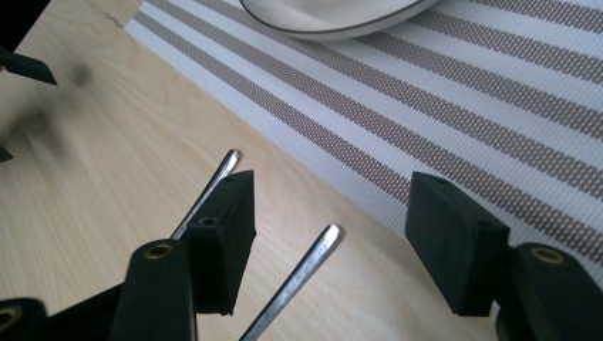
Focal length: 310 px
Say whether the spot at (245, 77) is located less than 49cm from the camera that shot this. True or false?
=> true
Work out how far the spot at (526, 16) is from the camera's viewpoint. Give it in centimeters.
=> 15.5
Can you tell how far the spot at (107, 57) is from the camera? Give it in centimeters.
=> 32.2
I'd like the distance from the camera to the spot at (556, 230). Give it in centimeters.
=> 12.6
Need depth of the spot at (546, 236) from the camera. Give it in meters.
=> 0.127
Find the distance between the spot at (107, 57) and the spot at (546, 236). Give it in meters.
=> 0.390
